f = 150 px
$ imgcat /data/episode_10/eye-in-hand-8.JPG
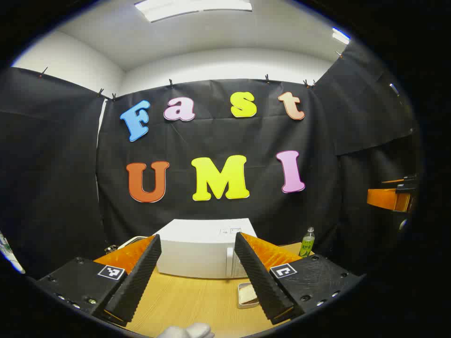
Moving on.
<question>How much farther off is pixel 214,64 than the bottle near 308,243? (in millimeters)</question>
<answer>672 mm.</answer>
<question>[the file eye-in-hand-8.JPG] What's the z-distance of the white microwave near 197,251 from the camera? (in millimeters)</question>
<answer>418 mm.</answer>
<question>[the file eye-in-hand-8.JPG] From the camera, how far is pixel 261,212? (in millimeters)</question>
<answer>823 mm.</answer>
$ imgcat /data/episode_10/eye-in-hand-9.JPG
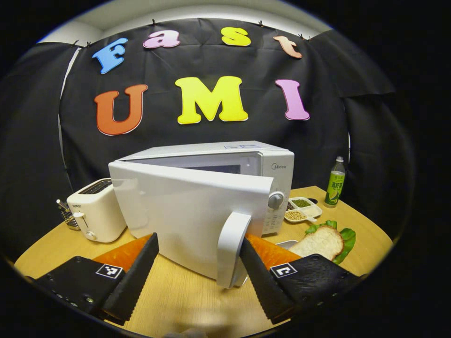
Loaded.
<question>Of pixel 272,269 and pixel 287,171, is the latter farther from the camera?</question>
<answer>Yes.</answer>
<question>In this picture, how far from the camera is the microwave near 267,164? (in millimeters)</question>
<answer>280 mm.</answer>
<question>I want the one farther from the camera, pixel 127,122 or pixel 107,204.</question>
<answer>Pixel 127,122.</answer>
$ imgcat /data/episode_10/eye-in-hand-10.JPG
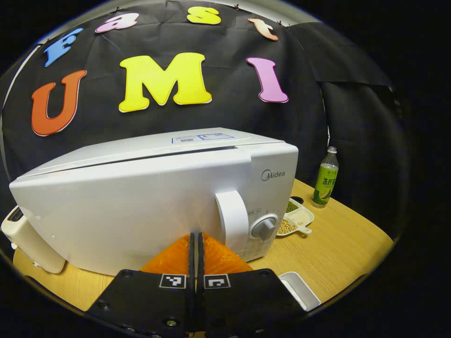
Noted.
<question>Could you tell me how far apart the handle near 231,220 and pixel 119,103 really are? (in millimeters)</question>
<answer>530 mm.</answer>
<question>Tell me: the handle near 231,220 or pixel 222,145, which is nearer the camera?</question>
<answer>The handle near 231,220.</answer>
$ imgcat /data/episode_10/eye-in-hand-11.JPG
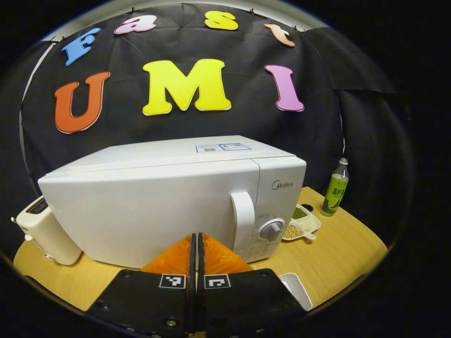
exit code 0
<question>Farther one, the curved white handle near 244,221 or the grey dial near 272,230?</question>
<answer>The grey dial.</answer>
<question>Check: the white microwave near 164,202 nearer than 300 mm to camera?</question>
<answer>Yes.</answer>
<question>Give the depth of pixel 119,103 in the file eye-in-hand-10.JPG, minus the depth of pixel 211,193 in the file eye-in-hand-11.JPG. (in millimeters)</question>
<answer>218 mm.</answer>
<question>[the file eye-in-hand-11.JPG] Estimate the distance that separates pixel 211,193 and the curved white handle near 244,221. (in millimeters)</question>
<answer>47 mm.</answer>
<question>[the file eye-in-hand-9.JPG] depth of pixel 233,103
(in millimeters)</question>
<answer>644 mm.</answer>
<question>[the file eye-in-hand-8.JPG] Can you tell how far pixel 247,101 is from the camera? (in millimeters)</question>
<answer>922 mm.</answer>
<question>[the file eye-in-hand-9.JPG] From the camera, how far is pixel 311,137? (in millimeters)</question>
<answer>723 mm.</answer>
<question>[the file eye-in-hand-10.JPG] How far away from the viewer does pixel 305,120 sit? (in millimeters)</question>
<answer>684 mm.</answer>
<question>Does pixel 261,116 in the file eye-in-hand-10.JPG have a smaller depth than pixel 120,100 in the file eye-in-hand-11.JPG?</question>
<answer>No.</answer>
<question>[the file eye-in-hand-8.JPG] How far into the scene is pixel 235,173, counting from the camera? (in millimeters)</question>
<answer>870 mm.</answer>
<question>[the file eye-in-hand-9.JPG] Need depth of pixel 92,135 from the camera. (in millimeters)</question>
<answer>494 mm.</answer>
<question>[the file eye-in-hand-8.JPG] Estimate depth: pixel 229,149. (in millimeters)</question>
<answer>889 mm.</answer>
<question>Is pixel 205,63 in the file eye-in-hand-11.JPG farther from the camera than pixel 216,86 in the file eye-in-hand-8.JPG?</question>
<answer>No.</answer>
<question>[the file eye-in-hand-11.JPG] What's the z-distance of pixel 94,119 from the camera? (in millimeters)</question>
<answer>368 mm.</answer>
